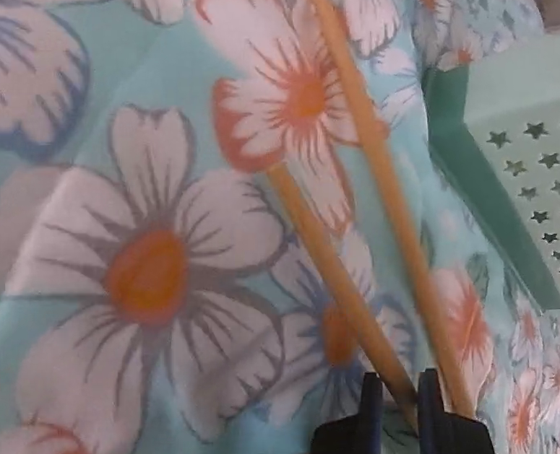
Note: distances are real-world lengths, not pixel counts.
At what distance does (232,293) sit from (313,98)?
58mm

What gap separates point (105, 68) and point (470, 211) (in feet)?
0.55

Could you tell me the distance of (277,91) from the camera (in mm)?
107

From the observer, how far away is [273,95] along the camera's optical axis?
0.11 m

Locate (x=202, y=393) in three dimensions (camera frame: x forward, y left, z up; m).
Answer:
(0.080, 0.016, -0.031)

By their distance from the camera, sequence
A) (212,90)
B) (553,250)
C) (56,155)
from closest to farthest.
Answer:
(56,155), (212,90), (553,250)

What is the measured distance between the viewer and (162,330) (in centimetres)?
7.7

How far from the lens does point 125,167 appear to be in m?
0.08

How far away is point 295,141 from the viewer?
4.30 inches

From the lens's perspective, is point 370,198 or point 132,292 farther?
point 370,198

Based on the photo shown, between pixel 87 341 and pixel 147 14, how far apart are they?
6.3cm

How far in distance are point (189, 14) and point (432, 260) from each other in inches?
4.14

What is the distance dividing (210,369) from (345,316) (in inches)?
1.62

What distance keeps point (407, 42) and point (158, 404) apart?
138 millimetres

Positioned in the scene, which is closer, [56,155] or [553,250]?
[56,155]

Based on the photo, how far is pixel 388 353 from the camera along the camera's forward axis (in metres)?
0.11

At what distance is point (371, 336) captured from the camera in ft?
0.36

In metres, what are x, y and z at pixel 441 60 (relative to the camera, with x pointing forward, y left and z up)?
(0.200, -0.075, 0.085)

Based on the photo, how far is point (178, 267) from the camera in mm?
82

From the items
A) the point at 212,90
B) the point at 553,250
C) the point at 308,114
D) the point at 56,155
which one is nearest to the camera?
the point at 56,155

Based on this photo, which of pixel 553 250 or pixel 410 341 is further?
pixel 553 250

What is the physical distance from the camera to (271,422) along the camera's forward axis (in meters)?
0.09

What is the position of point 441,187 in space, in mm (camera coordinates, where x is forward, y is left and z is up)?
(165, -62, 16)
